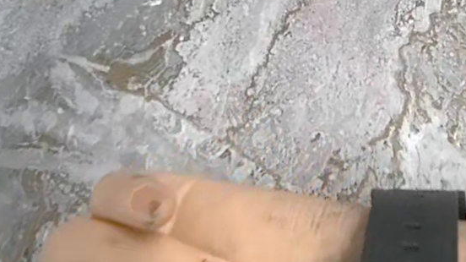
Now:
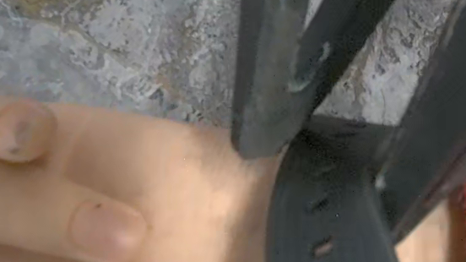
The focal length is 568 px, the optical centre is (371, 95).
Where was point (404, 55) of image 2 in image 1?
[435, 116]
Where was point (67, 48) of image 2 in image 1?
[150, 115]
